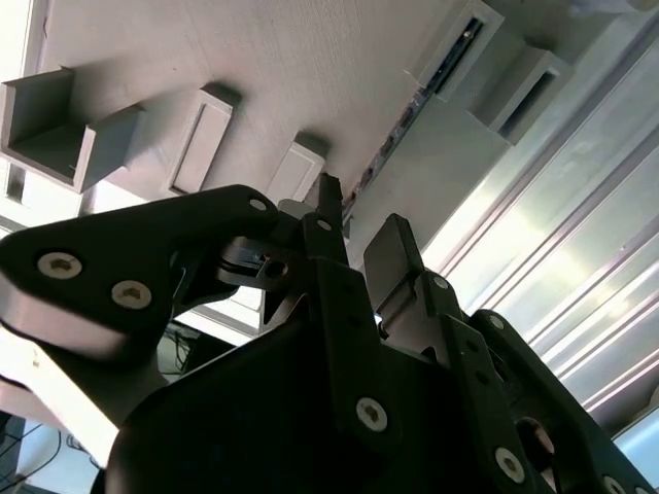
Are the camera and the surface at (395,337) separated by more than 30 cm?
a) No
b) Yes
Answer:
a)
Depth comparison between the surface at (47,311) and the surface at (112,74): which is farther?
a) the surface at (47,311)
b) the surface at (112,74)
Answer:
b)
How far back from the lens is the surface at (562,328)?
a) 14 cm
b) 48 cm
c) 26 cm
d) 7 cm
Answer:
c)
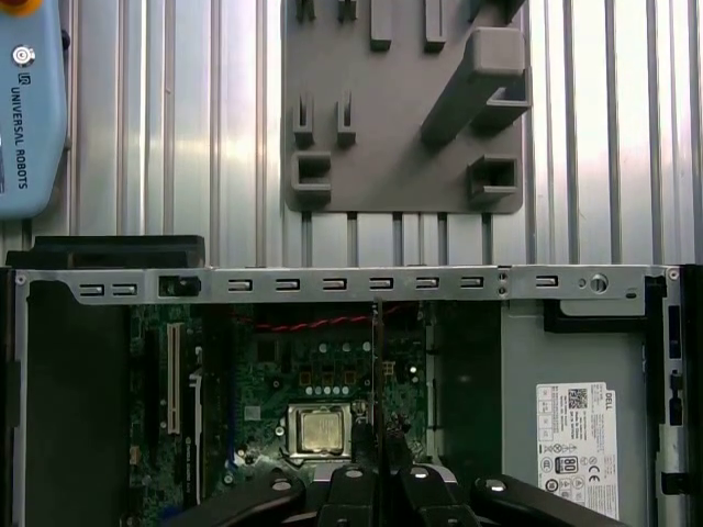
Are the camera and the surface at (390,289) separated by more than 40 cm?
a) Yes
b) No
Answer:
b)
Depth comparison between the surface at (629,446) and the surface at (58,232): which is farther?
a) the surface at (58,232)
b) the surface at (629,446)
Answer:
a)
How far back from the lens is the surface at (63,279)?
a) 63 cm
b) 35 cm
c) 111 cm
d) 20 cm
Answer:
d)
